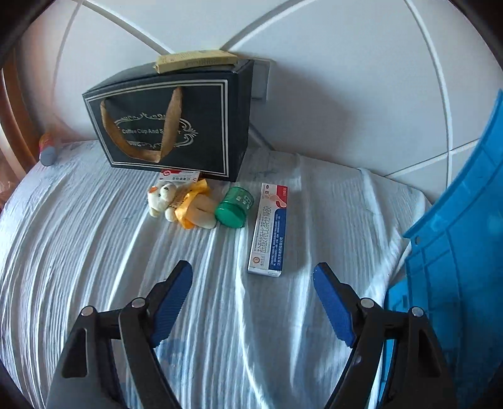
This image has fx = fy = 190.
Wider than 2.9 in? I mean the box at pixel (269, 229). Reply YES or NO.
NO.
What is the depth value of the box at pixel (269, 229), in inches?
The box at pixel (269, 229) sits about 9.8 in away.
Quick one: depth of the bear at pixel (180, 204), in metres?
Maybe 0.251 m.
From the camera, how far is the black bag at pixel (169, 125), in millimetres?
The depth is 215 mm.
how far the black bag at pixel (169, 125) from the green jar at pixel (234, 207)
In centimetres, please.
It's about 13.7 cm.
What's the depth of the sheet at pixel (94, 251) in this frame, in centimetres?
Estimated at 22.4 cm.
